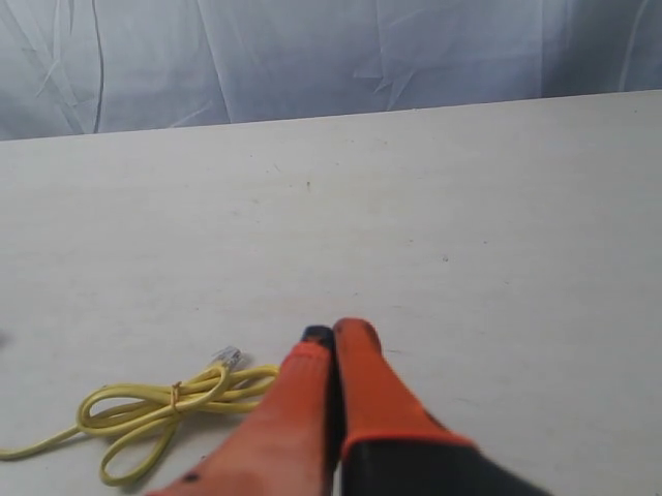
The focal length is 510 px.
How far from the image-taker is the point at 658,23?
67.9 cm

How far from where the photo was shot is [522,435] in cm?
28.1

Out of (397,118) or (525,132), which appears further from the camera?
(397,118)

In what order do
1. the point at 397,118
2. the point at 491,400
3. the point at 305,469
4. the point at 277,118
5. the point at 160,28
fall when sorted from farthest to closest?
the point at 277,118 > the point at 160,28 > the point at 397,118 > the point at 491,400 > the point at 305,469

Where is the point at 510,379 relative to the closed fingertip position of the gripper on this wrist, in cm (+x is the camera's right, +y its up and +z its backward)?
(10.8, -6.0, -19.1)

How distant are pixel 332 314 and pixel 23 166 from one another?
1.628 ft

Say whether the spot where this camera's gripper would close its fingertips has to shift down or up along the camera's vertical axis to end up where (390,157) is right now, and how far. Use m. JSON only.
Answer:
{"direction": "up", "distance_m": 0.110}

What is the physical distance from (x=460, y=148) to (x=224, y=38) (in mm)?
397

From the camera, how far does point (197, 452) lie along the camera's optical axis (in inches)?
11.47

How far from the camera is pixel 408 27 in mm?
717

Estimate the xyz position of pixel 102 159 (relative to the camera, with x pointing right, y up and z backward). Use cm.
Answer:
(-28.3, 8.3, -64.1)

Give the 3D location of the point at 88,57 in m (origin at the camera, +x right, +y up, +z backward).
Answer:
(-0.368, 0.258, -0.784)

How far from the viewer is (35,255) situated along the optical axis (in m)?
0.473

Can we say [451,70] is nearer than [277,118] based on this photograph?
Yes

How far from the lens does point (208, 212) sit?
50.8cm

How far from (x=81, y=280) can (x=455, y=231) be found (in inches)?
12.63

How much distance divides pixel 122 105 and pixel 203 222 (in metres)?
0.442

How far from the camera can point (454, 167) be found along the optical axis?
53.1cm

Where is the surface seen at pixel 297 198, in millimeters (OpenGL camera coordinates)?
(-33, 27, -513)

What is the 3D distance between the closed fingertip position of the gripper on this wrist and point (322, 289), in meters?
0.275

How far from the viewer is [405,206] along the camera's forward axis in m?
0.482

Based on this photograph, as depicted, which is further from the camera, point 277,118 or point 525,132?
point 277,118

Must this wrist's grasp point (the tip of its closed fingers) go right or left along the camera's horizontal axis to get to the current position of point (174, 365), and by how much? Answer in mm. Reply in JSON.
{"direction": "left", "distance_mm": 106}

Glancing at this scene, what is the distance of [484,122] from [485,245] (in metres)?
0.248

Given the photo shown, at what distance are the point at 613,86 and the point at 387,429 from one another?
804 millimetres

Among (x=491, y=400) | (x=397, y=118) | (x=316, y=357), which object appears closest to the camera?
(x=316, y=357)

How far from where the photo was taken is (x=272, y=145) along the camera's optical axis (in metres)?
0.627
